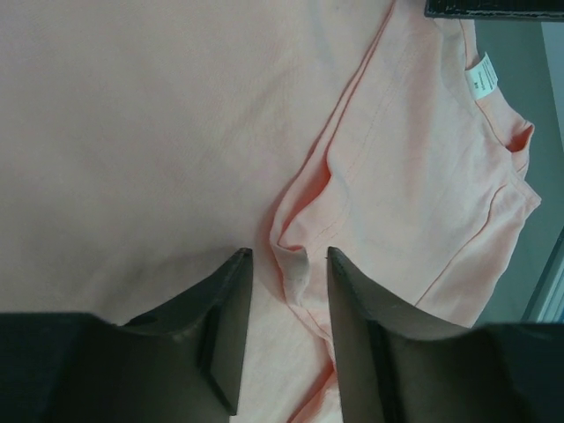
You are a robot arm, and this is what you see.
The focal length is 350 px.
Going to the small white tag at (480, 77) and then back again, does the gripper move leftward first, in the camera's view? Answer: No.
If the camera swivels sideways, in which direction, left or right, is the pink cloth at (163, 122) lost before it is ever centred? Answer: Right.
